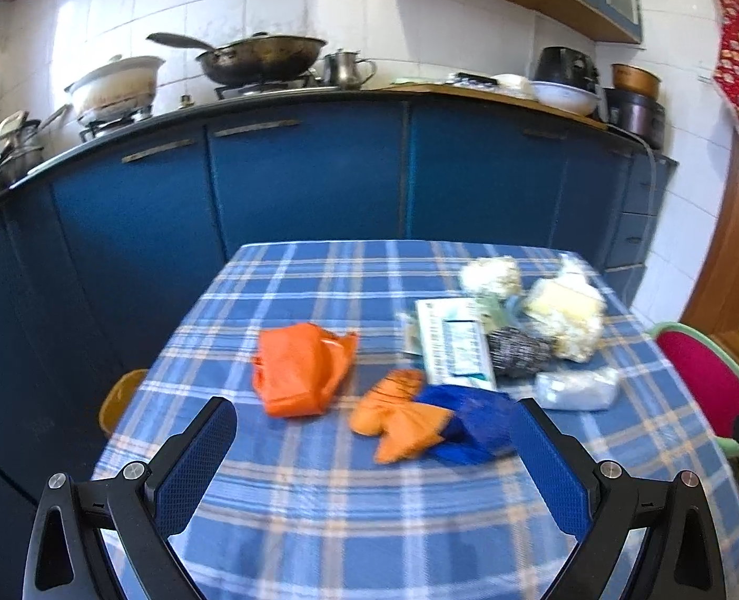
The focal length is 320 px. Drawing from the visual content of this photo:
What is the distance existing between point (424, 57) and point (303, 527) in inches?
50.35

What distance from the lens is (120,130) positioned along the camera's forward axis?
1.326ft

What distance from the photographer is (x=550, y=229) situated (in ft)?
2.69

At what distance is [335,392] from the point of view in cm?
25.7

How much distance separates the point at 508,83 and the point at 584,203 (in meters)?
0.45

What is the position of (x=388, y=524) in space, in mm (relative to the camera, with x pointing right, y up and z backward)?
(11, -137, -164)

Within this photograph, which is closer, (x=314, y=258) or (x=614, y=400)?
(x=614, y=400)

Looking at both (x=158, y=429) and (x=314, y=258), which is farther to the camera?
(x=314, y=258)

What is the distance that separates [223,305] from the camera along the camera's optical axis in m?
0.37

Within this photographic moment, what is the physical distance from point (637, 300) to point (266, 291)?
1630mm

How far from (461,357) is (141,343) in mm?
757

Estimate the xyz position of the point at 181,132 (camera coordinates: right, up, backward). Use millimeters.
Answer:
(-339, 304, -459)

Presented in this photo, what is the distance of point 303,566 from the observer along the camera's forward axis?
0.457ft

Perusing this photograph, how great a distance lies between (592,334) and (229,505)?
320 mm

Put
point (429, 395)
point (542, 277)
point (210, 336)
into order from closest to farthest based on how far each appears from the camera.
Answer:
point (429, 395) < point (210, 336) < point (542, 277)

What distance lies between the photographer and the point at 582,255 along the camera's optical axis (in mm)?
926

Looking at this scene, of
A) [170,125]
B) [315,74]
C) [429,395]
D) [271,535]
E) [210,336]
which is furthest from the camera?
[315,74]

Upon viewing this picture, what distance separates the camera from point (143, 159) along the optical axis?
455 mm

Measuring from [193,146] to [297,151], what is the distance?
199mm

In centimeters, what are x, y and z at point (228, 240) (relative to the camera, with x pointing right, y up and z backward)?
(-28.2, 11.9, -60.0)

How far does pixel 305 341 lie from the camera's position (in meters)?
0.25

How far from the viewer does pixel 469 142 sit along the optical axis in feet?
2.04

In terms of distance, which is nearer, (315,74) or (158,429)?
(158,429)
